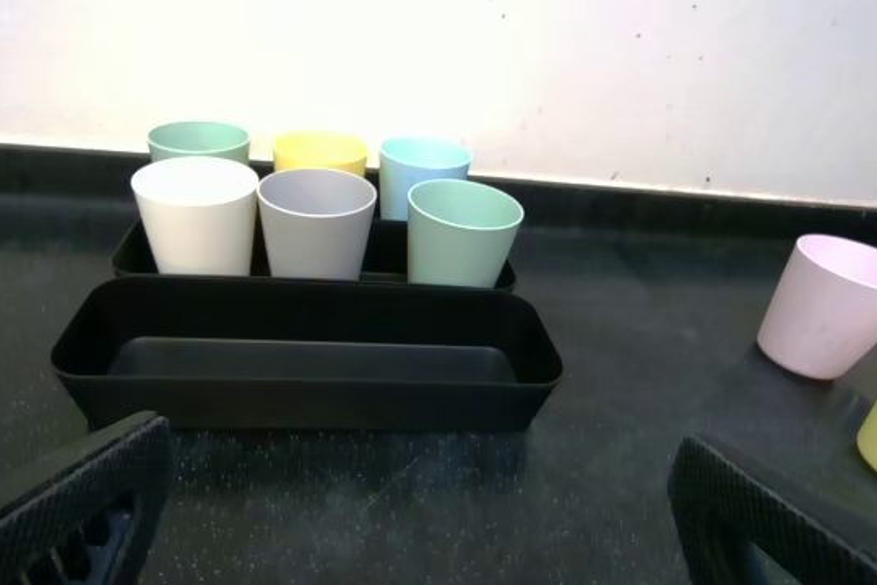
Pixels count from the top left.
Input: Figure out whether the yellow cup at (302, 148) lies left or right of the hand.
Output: left
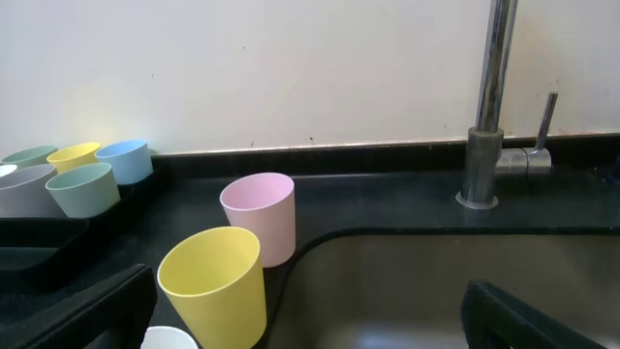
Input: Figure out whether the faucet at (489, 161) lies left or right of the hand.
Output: right
